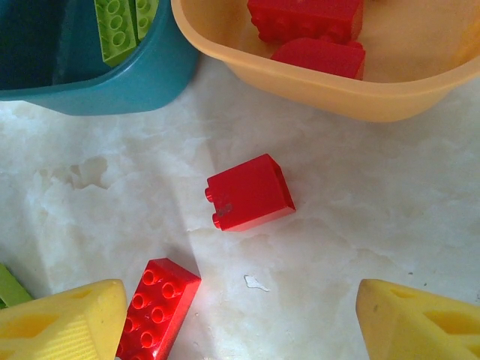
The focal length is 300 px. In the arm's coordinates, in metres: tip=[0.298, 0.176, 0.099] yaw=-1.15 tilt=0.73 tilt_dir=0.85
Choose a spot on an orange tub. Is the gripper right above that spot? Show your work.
Orange tub: pixel (422, 44)
Going straight down, the gripper lands at: (293, 270)
Error right in the image ≈ 0.081 m
Error up in the image ≈ 0.128 m
Image right, in the arm's axes = (cos(yaw), sin(yaw)) = (cos(-1.15), sin(-1.15)) = (0.408, -0.913)
Image up, in the arm's axes = (-sin(yaw), cos(yaw)) = (0.913, 0.408)
Move = error right × image right + error up × image up = 0.081 × (0.408, -0.913) + 0.128 × (0.913, 0.408) = (0.150, -0.022) m
New position = tip + move = (0.298, 0.176) + (0.150, -0.022) = (0.448, 0.154) m
Distance to move = √(0.150² + (-0.022)²) = 0.152 m
Lined up (within 0.02 m)? 0.152 ≥ 0.02, so no
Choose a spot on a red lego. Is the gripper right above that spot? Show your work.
Red lego: pixel (167, 288)
Going straight down, the gripper lands at: (293, 270)
Error right in the image ≈ -0.073 m
Error up in the image ≈ -0.010 m
Image right, in the arm's axes = (cos(yaw), sin(yaw)) = (cos(-1.15), sin(-1.15)) = (0.408, -0.913)
Image up, in the arm's axes = (-sin(yaw), cos(yaw)) = (0.913, 0.408)
Move = error right × image right + error up × image up = -0.073 × (0.408, -0.913) + (-0.010) × (0.913, 0.408) = (-0.039, 0.063) m
New position = tip + move = (0.298, 0.176) + (-0.039, 0.063) = (0.259, 0.239) m
Distance to move = √((-0.039)² + 0.063²) = 0.074 m
Lined up (within 0.02 m)? 0.074 ≥ 0.02, so no
